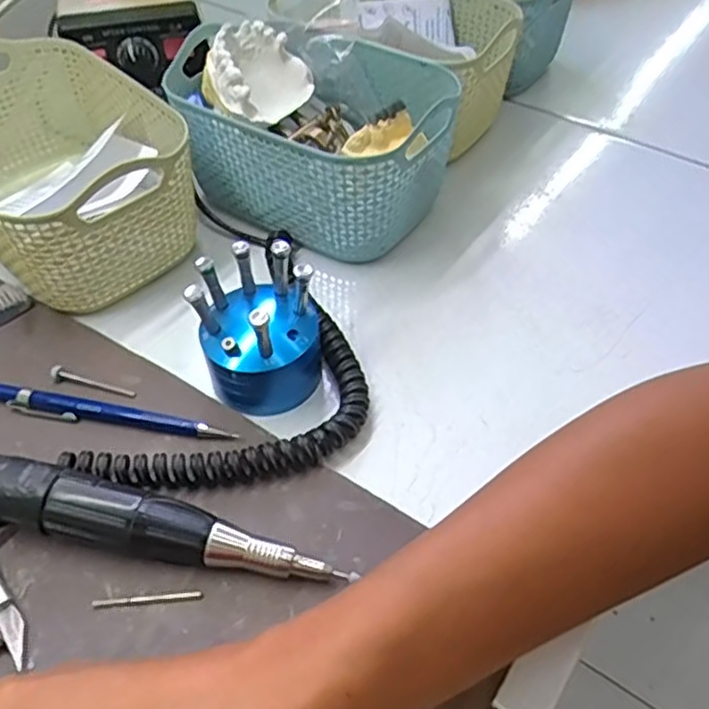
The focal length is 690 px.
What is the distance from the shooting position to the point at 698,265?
1.395ft

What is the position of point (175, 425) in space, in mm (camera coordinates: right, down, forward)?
(-88, 35, 343)

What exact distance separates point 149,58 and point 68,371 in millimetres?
246

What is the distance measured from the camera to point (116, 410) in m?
0.346

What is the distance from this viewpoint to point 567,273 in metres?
0.418

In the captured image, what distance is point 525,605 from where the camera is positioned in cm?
23.4

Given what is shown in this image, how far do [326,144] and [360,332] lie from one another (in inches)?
5.15

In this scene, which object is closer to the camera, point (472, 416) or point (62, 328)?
point (472, 416)

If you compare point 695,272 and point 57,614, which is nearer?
point 57,614

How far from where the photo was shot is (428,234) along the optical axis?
443 mm

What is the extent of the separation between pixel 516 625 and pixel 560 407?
0.139 metres

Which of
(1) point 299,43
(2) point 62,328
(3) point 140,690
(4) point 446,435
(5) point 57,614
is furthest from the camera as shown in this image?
(1) point 299,43

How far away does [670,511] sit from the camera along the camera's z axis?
0.797ft

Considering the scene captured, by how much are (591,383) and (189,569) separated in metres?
0.216

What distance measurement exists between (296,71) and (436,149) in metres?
0.114

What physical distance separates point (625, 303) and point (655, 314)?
0.017m

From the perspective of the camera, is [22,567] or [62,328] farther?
[62,328]

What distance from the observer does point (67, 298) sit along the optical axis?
1.263 feet

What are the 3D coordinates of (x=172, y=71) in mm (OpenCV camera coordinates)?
(-112, -174, 426)

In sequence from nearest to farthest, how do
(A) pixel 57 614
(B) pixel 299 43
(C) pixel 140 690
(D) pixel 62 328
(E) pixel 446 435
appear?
(C) pixel 140 690, (A) pixel 57 614, (E) pixel 446 435, (D) pixel 62 328, (B) pixel 299 43

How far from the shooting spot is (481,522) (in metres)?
0.231

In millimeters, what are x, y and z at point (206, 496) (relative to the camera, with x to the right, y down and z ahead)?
(-68, 65, 323)

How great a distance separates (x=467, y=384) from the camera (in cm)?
36.3
